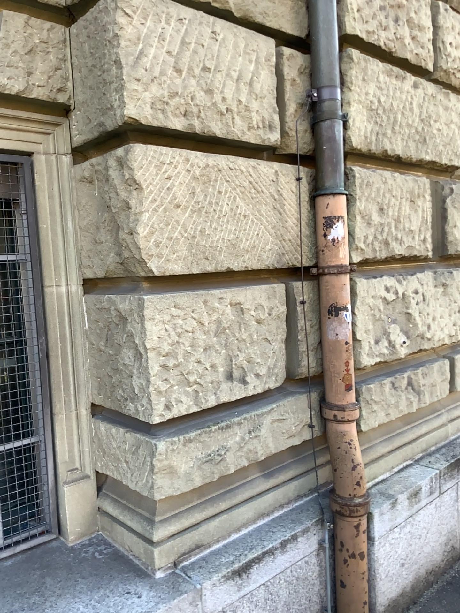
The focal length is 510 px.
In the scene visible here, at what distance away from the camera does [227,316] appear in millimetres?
1962

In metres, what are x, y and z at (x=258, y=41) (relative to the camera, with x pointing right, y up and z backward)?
(0.12, 1.05, -2.06)

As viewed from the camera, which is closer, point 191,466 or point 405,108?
point 191,466

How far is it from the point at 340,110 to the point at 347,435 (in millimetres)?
1430

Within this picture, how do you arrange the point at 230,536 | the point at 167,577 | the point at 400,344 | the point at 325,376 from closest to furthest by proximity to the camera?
the point at 167,577
the point at 230,536
the point at 325,376
the point at 400,344

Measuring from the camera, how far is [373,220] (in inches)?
93.7

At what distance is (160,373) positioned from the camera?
1756 millimetres

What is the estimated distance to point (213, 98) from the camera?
74.6 inches

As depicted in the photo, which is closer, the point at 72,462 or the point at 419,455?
the point at 72,462

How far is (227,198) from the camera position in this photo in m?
1.95

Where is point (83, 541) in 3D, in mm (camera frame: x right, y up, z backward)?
(-578, -961, -2014)

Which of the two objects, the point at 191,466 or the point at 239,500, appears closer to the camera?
the point at 191,466

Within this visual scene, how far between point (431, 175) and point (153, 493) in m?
2.21

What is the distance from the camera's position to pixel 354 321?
7.53ft

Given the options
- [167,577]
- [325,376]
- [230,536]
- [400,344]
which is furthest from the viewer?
[400,344]

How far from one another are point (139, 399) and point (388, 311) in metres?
1.33

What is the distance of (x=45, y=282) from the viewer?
1996 millimetres

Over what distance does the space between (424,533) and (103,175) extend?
2261mm

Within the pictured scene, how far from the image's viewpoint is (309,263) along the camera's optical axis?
2297mm

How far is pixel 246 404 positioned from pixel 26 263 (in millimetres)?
1064

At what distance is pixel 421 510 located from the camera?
2477 mm

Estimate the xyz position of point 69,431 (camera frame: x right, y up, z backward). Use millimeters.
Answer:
(-639, -526, -2029)

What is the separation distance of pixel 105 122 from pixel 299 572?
6.32 ft
